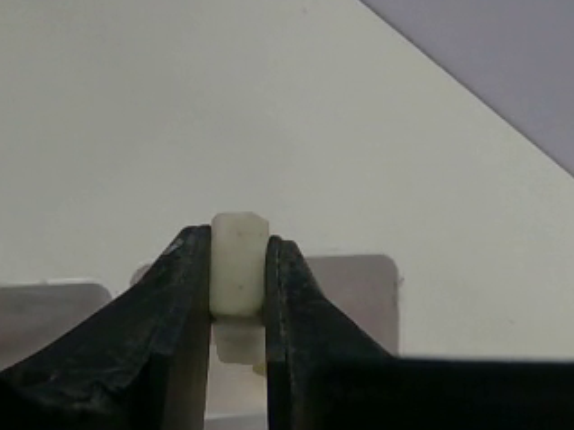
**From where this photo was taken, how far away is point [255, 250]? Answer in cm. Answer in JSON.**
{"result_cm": 13}

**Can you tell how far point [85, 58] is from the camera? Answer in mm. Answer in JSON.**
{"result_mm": 403}

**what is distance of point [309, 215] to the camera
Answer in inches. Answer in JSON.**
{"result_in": 16}

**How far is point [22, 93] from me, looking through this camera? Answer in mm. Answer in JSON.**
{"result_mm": 387}

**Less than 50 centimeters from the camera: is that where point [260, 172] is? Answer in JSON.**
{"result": true}

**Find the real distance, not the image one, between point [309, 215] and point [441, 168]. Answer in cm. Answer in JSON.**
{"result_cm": 9}

